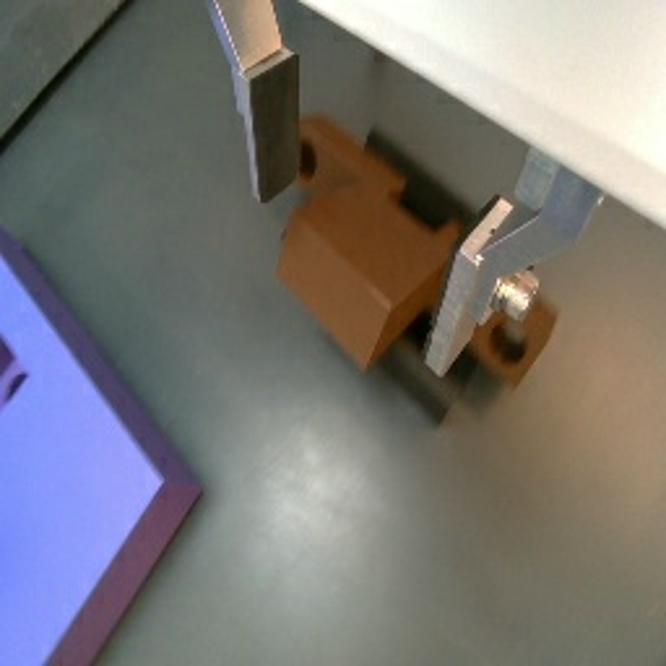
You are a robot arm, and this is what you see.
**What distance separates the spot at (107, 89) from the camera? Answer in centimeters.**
35.6 centimeters.

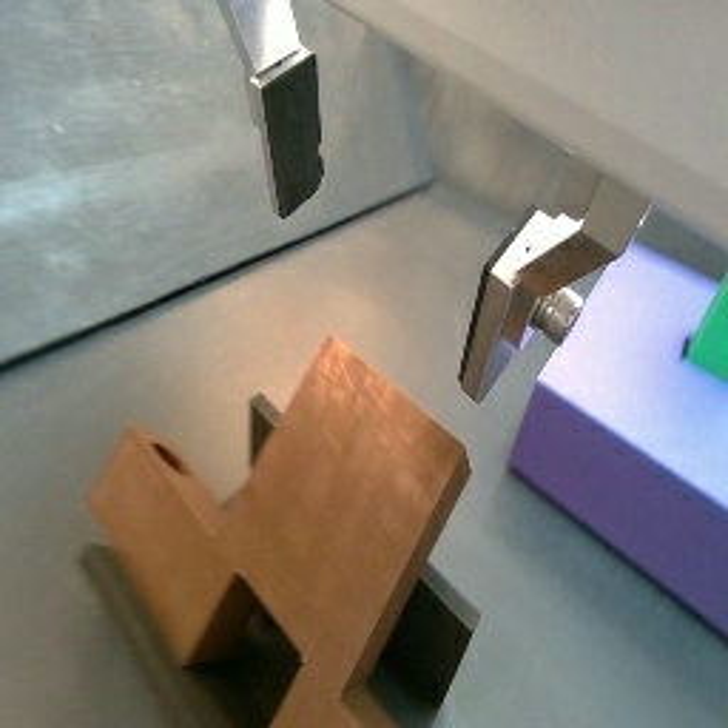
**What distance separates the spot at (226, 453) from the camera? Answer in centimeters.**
24.9 centimeters.

